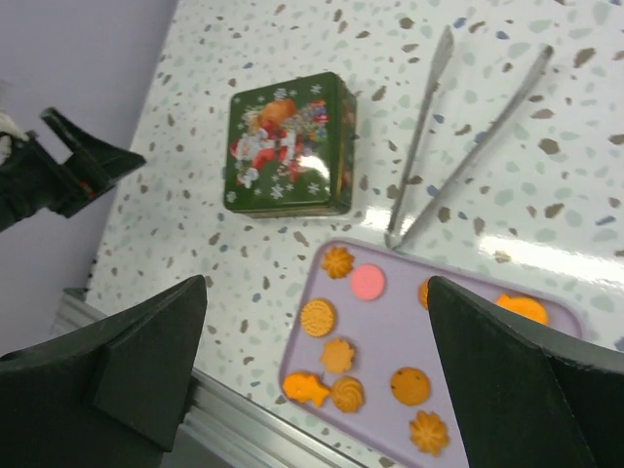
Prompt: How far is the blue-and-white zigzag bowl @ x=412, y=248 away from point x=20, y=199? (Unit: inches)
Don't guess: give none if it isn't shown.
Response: none

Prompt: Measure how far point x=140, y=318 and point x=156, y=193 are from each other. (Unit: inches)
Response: 25.4 inches.

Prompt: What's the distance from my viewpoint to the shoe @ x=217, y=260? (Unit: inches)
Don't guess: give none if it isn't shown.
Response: none

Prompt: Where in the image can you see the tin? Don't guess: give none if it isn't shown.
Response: x=285, y=145

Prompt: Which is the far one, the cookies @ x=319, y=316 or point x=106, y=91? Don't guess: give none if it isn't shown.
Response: Point x=106, y=91.

